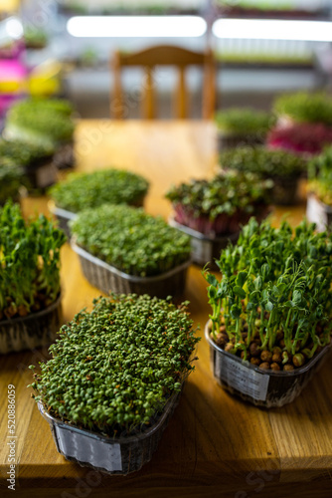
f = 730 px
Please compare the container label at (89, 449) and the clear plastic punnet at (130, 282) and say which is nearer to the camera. The container label
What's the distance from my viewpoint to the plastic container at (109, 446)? About 65.9 cm
